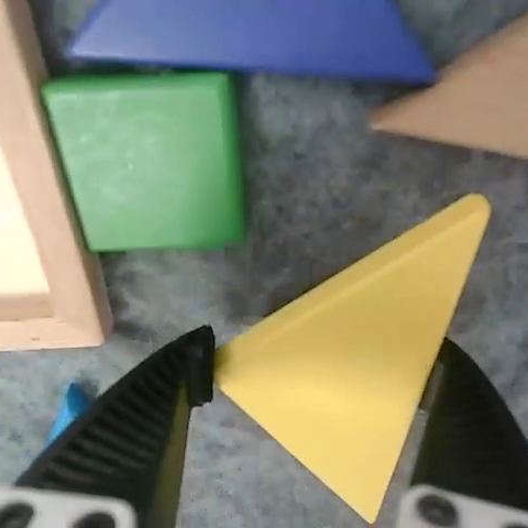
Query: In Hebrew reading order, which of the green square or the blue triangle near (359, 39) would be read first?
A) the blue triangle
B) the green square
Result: A
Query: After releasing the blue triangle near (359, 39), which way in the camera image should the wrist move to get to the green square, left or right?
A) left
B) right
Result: A
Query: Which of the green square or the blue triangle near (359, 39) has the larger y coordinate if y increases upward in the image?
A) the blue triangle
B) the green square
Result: A
